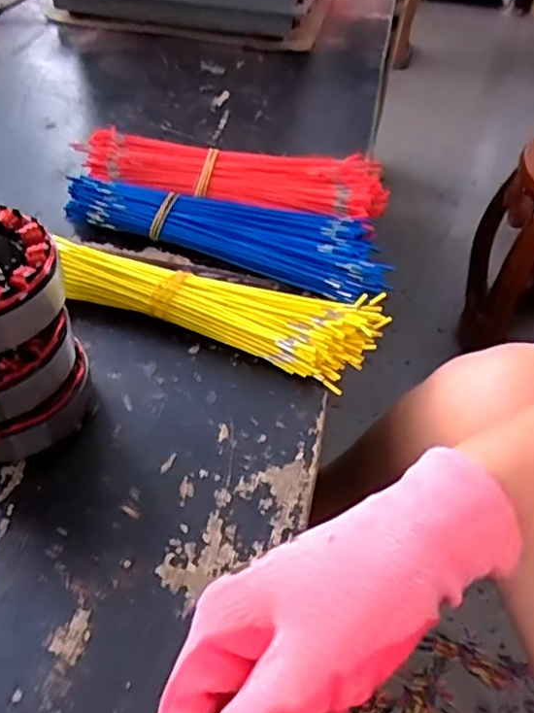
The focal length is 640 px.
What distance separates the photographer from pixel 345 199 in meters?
0.51

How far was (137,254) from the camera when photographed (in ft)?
1.59

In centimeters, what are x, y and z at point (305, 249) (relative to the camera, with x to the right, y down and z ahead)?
(2.8, -8.0, 47.3)

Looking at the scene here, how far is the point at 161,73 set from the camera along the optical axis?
70.3cm

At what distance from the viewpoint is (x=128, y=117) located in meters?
0.65

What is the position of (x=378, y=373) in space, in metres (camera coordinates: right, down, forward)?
(0.196, 0.029, 1.136)

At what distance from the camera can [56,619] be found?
0.30m

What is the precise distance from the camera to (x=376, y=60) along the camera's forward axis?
0.79m

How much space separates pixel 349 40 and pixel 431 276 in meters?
0.62

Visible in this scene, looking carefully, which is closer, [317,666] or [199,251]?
[317,666]

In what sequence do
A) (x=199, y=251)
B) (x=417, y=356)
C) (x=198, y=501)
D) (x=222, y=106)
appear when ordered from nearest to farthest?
(x=198, y=501)
(x=199, y=251)
(x=222, y=106)
(x=417, y=356)

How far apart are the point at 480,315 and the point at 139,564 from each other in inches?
42.01

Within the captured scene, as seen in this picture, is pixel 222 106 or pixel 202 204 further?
pixel 222 106

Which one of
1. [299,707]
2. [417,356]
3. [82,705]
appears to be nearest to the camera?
[299,707]

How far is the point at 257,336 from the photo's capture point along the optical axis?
0.41 meters

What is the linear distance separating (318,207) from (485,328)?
857mm

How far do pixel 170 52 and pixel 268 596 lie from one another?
0.71 meters

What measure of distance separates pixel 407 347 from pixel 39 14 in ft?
2.66

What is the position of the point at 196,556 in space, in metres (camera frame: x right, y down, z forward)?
(-0.035, 0.099, 0.325)

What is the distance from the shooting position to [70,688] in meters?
0.28

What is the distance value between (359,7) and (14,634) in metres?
0.91

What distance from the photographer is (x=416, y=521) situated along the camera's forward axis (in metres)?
0.23

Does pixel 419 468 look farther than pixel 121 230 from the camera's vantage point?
No
